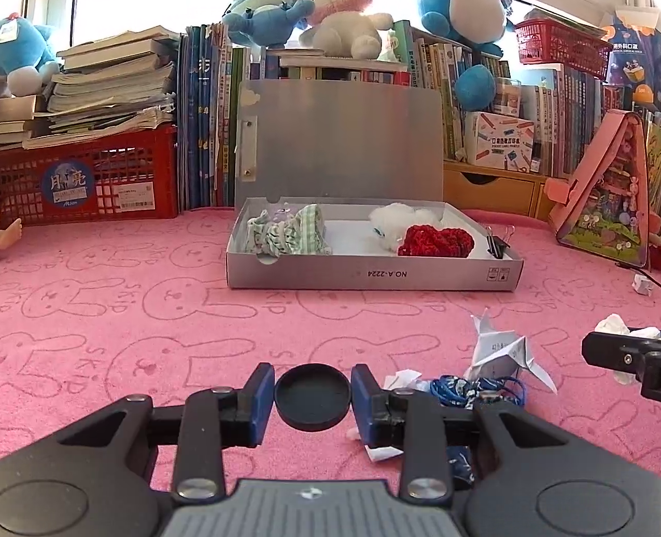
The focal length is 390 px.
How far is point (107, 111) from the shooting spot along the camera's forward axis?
0.452 m

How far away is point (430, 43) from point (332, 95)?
9.24 inches

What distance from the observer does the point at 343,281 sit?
0.356 m

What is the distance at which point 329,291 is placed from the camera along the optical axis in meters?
0.359

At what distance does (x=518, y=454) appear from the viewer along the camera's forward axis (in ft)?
0.215

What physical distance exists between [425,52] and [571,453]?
2.253 ft

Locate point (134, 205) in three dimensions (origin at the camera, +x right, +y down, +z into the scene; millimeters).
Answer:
(-301, -100, 539)

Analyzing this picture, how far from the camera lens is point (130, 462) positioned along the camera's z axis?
0.066 m

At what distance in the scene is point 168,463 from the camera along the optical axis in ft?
0.558

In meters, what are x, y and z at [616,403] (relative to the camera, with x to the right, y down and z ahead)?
(0.219, 0.099, 0.222)

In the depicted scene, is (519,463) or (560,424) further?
(560,424)

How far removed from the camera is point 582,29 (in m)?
0.561

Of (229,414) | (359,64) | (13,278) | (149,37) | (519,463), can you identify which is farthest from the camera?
(359,64)

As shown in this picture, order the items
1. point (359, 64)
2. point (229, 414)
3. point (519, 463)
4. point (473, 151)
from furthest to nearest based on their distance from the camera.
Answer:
point (473, 151), point (359, 64), point (229, 414), point (519, 463)

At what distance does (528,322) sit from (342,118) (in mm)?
395

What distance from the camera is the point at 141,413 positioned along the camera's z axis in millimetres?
82

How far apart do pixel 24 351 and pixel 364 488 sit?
0.300 meters

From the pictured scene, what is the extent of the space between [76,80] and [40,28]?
203mm

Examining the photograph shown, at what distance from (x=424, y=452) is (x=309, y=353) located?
0.665 ft

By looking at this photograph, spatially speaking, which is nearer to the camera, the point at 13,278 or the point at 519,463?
the point at 519,463

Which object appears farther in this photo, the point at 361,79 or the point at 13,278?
the point at 361,79

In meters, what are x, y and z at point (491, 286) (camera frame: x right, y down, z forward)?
(0.166, 0.017, 0.376)

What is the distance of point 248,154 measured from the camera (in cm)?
54.2
